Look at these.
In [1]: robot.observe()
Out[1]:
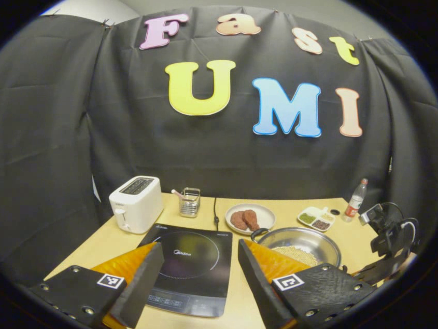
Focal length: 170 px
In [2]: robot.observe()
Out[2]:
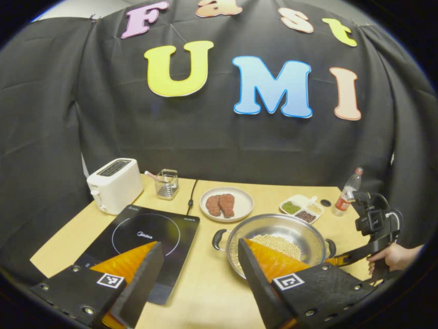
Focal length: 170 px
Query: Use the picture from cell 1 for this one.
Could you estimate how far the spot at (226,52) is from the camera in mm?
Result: 616 mm
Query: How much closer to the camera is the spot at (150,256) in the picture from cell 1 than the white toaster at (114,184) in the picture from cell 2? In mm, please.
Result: 381 mm
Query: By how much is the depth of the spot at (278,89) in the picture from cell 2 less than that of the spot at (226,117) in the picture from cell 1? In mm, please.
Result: 109 mm
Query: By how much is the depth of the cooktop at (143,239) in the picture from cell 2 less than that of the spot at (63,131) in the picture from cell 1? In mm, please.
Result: 143 mm
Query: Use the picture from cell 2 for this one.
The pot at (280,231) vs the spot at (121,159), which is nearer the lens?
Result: The pot at (280,231)
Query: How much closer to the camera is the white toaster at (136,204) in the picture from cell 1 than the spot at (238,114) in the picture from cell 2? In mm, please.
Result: 201 mm
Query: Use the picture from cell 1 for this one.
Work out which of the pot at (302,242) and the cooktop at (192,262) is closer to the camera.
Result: The cooktop
